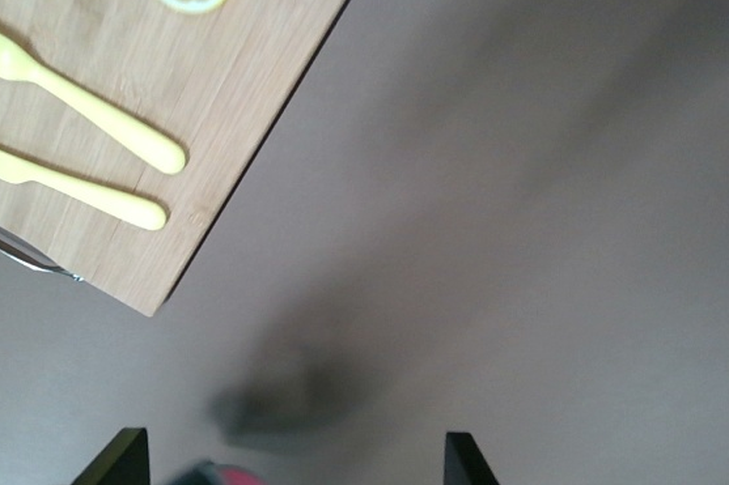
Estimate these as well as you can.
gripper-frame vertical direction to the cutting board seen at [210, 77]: Up.
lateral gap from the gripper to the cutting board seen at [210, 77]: Left 0.062 meters.
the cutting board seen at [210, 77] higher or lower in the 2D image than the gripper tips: Higher.
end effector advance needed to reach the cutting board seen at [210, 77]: 0.155 meters.
